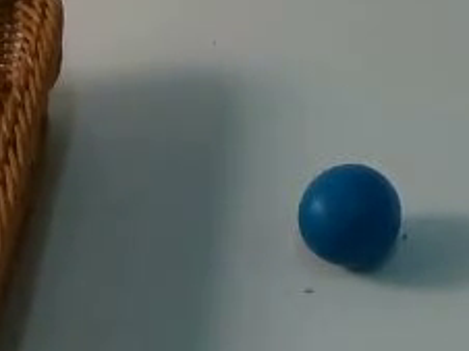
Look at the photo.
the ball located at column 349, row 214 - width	4.4 cm
